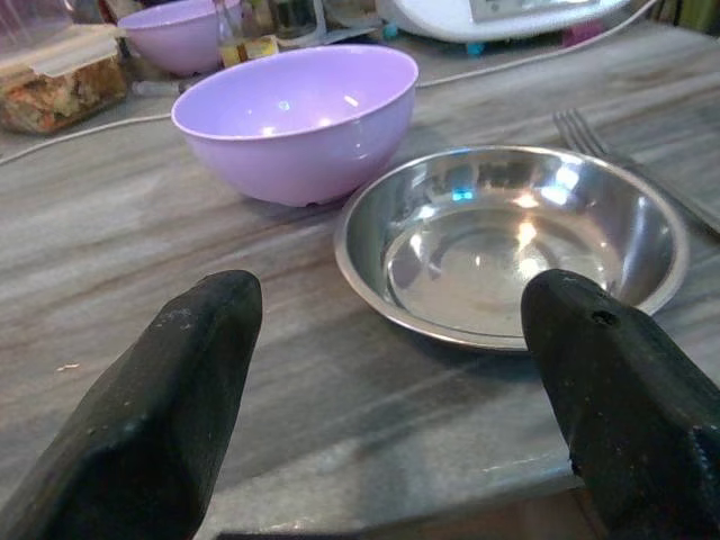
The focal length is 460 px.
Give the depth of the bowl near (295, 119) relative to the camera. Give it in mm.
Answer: 311
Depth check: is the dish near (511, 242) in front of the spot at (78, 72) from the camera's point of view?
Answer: yes
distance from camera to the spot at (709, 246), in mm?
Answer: 205
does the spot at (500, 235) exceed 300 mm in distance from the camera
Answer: no
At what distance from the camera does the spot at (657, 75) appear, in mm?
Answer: 359
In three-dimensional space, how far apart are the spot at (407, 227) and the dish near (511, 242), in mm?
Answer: 51
